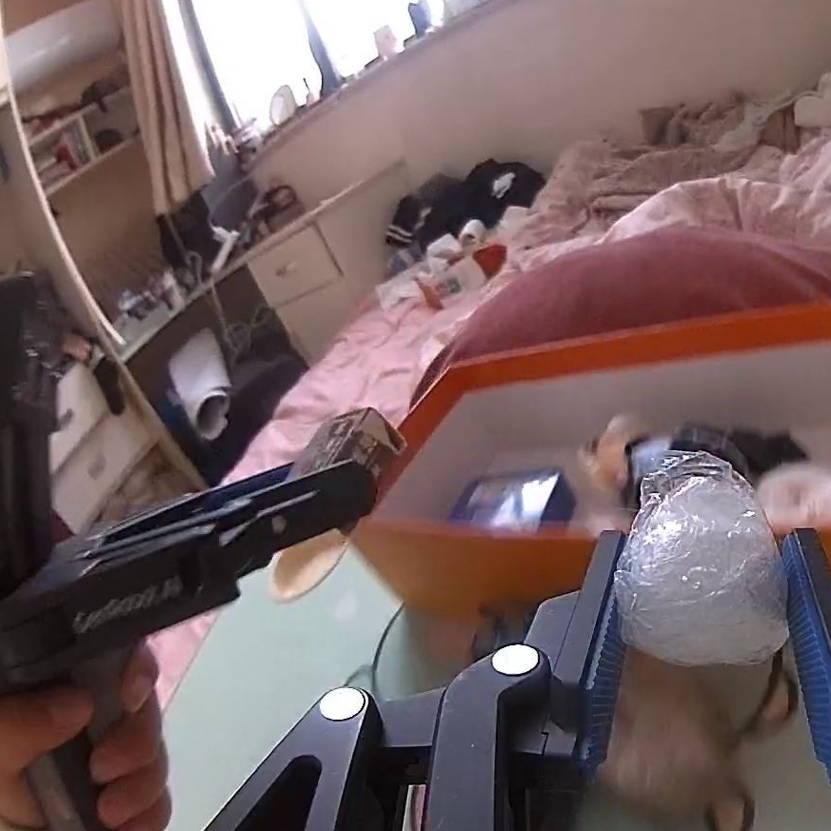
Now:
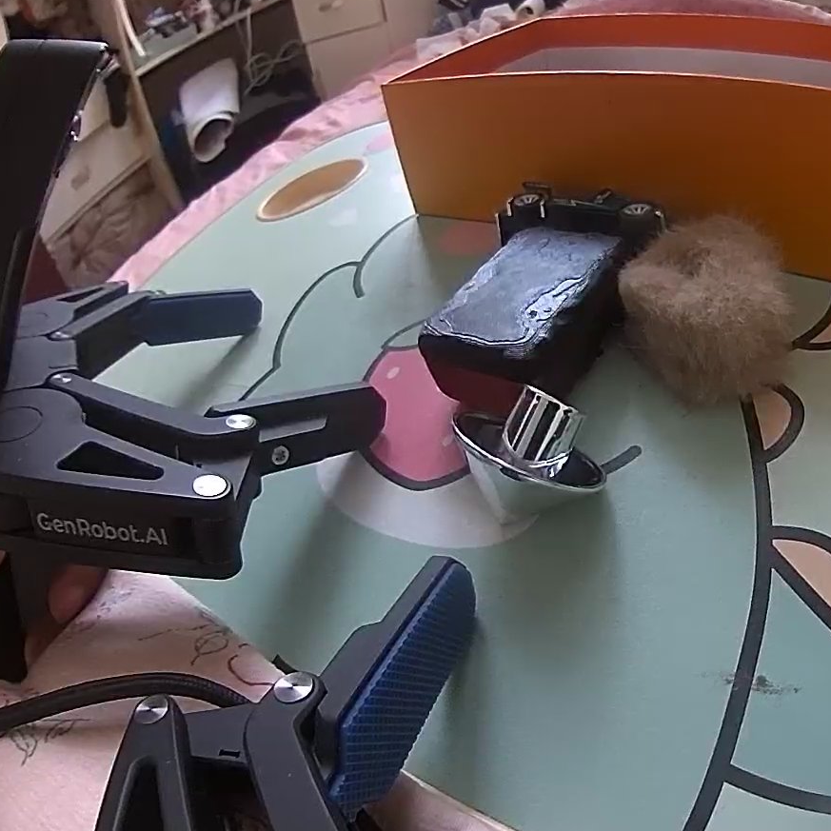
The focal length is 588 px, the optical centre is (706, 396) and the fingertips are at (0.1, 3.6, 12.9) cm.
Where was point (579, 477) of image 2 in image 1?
out of view
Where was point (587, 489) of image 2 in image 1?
out of view
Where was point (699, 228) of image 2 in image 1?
[630, 685]
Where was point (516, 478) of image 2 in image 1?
out of view
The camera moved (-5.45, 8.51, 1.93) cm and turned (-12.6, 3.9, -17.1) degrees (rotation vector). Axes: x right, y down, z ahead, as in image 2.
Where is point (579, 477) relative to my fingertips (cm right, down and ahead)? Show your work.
Match in image 1: out of view, so can't triangulate
Estimated depth ≈ 12.9 cm
Right of the camera = (x - centre x) · depth / focal length = (579 - 706) · 12.9 / 588 = -2.8 cm
Down from the camera = (y - centre y) · depth / focal length = (477 - 396) · 12.9 / 588 = 1.8 cm
Offset = (right, down, depth) - fingertips = (-2.8, 1.8, 12.9) - (0.1, 3.6, 12.9) = (-2.9, -1.8, 0.0) cm
Between the fingers? maybe
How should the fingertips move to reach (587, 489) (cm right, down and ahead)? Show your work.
Match in image 1: out of view, so can't triangulate
Estimated depth ≈ 12.7 cm
Right of the camera = (x - centre x) · depth / focal length = (587 - 706) · 12.7 / 588 = -2.6 cm
Down from the camera = (y - centre y) · depth / focal length = (489 - 396) · 12.7 / 588 = 2.0 cm
Offset = (right, down, depth) - fingertips = (-2.6, 2.0, 12.7) - (0.1, 3.6, 12.9) = (-2.7, -1.6, -0.2) cm
Between the fingers? maybe
